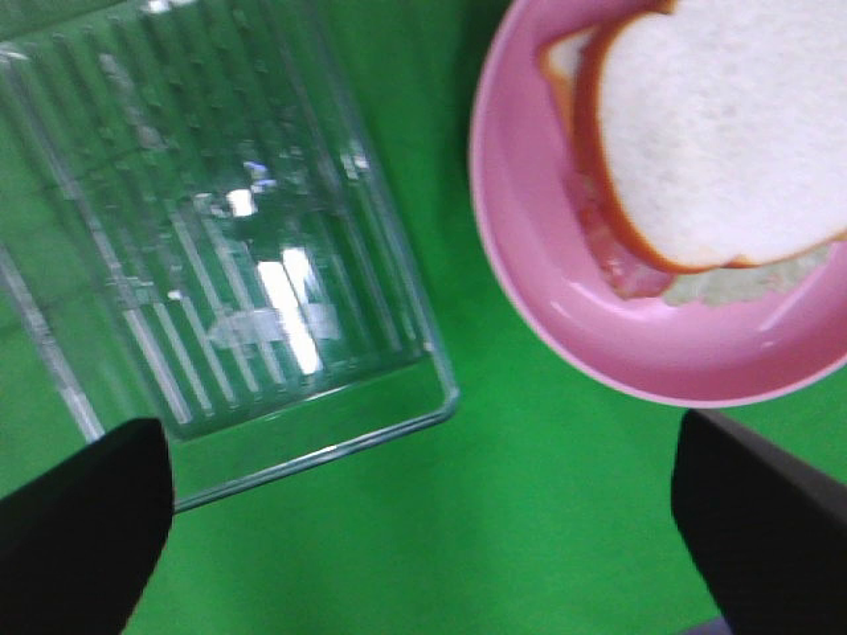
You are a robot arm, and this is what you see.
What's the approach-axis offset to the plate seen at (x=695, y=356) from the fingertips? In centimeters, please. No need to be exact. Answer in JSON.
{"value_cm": 16}
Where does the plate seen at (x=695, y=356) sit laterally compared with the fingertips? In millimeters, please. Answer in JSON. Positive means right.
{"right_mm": 126}
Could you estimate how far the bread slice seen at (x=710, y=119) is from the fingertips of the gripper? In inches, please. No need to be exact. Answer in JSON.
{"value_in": 7}
